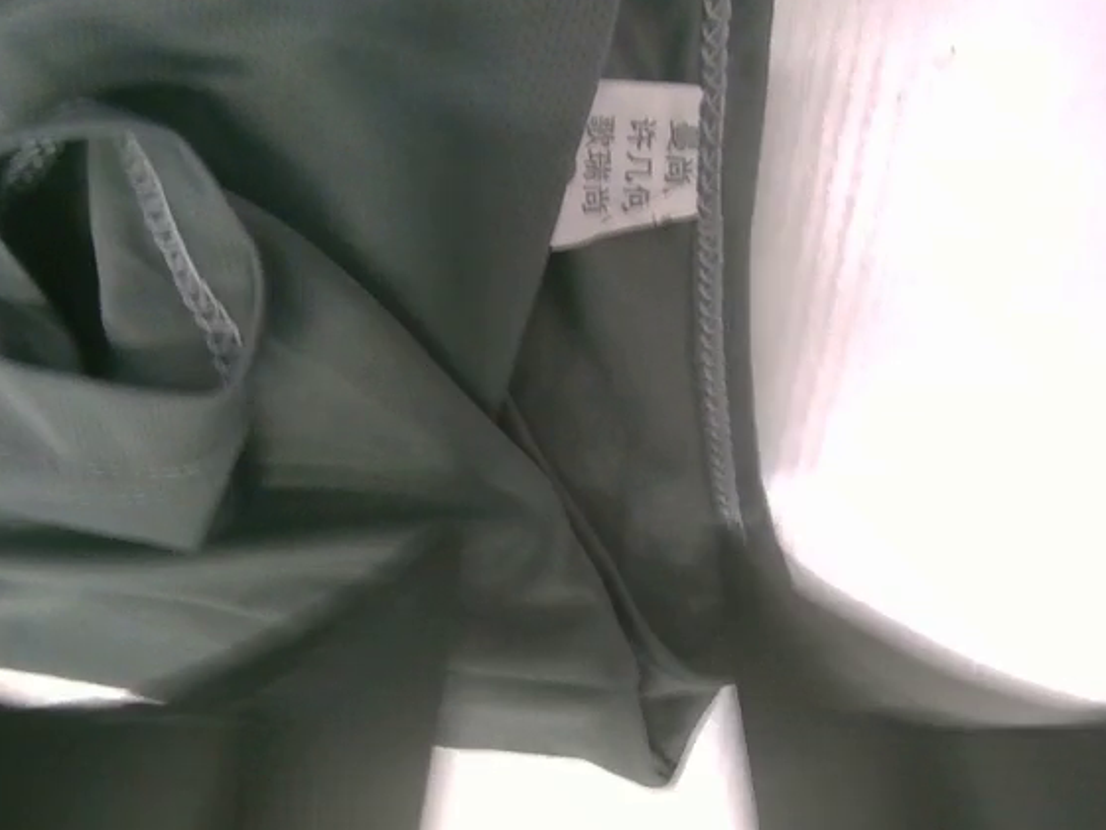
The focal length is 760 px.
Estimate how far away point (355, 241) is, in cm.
13.4
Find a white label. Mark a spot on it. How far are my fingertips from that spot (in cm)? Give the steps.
Where the fingertips would meet: at (582, 541), depth: about 14.9 cm
White label: at (631, 160), depth: about 12.6 cm
Forward = object depth - fingertip depth = 12.6 - 14.9 = -2.3 cm
Right of the fingertips: about 0.8 cm
Down from the fingertips: about -6.5 cm
Straight-line distance = sqrt(forward^2 + right^2 + down^2) = sqrt((-2.3)^2 + 0.8^2 + (-6.5)^2) = 6.9 cm
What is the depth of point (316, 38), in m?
0.118
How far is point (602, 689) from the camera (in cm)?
17.8
